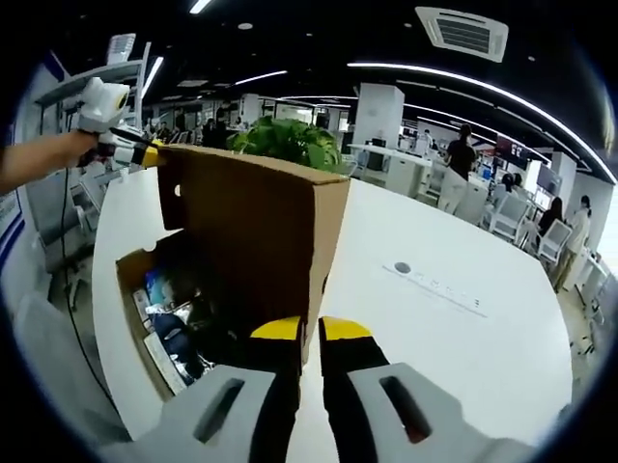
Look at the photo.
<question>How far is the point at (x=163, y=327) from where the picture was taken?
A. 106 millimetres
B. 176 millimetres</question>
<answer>B</answer>
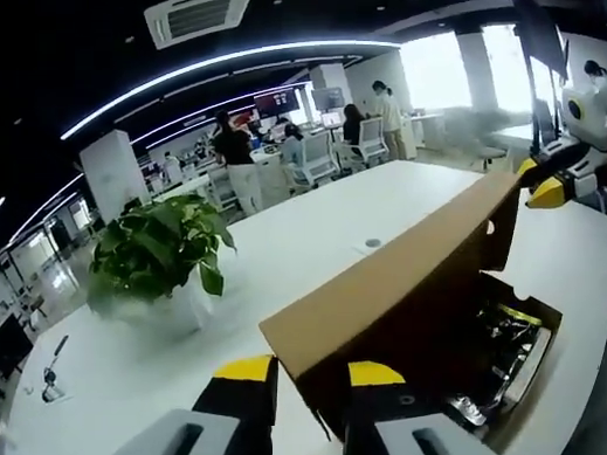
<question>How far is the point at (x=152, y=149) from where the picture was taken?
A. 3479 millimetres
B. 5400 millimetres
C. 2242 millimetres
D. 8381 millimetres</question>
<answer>B</answer>
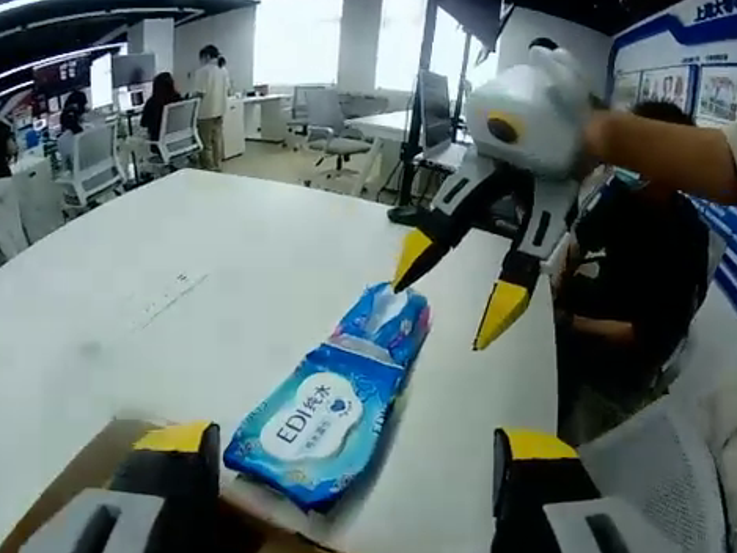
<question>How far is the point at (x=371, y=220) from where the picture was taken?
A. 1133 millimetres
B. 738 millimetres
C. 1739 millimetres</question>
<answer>B</answer>
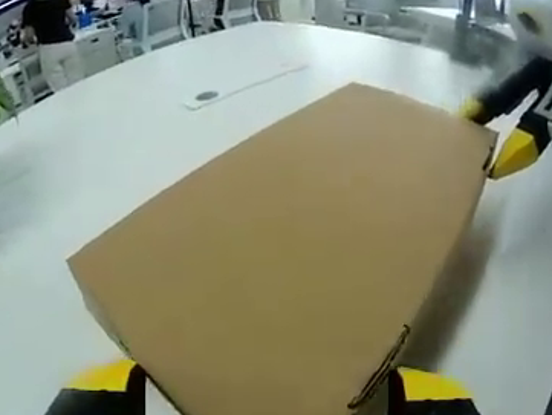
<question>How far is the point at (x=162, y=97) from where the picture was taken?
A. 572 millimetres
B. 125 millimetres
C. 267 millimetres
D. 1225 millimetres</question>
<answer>A</answer>
